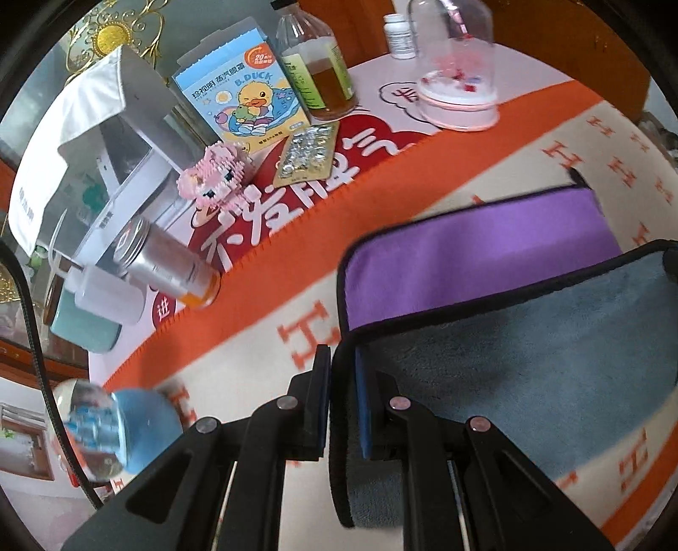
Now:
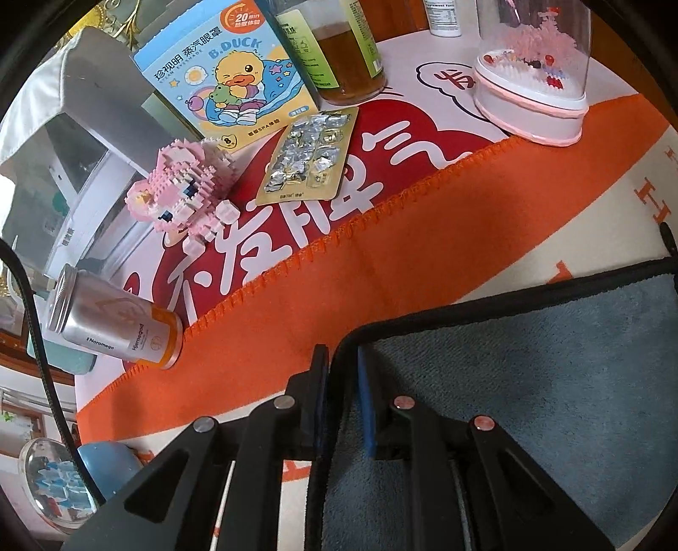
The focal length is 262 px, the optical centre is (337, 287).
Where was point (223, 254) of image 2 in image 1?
[250, 222]
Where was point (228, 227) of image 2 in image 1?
[252, 204]
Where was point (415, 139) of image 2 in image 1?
[378, 139]
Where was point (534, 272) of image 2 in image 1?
[456, 202]
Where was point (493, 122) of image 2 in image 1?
[430, 122]
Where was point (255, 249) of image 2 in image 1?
[276, 214]
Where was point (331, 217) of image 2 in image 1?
[327, 189]
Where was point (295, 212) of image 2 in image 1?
[303, 189]
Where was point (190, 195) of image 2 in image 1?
[228, 179]
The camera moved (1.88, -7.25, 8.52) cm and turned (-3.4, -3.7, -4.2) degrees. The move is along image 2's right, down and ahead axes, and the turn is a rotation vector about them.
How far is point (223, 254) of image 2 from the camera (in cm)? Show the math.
Same point in image 1: (250, 222)
Lens distortion: too large to triangulate
Depth ≈ 20.0 cm
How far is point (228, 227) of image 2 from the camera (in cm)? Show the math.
Same point in image 1: (252, 204)
Lens distortion: too large to triangulate
Depth ≈ 20.9 cm
